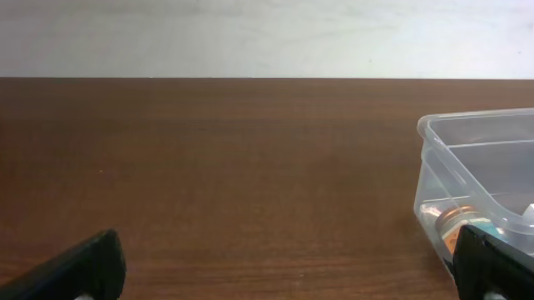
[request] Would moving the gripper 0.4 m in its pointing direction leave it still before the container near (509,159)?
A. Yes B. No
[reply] B
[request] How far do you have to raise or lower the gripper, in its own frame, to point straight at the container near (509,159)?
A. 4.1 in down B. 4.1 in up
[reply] A
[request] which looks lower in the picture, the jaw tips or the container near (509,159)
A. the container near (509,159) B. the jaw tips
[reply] B
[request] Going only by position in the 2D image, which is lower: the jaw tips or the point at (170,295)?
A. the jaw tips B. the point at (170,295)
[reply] B
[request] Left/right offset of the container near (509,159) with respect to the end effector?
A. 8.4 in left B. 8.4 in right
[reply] B
